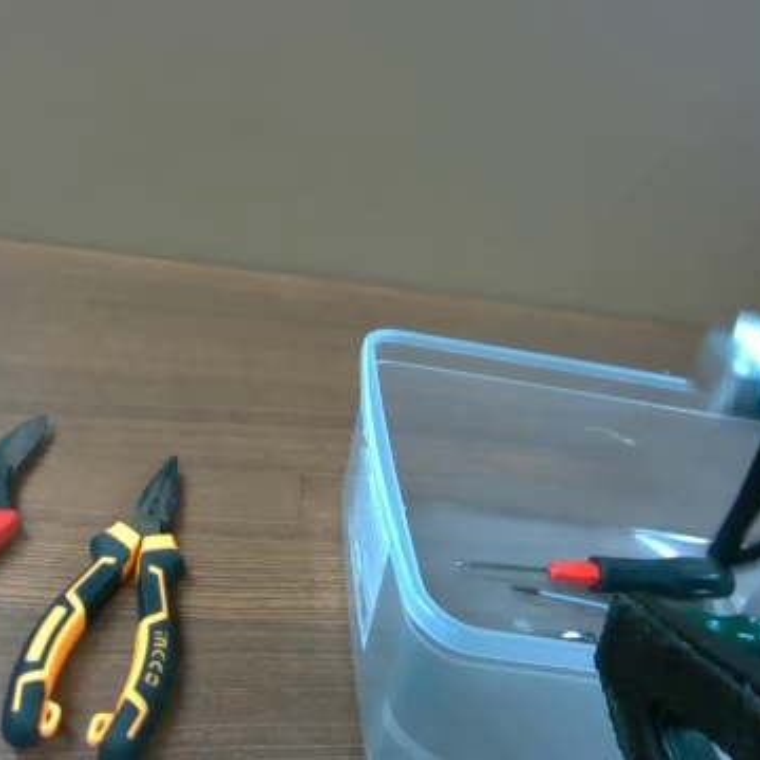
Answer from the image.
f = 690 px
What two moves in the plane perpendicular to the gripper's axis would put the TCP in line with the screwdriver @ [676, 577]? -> right 20.5 centimeters, down 17.3 centimeters
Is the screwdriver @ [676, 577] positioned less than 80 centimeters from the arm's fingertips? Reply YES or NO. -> YES
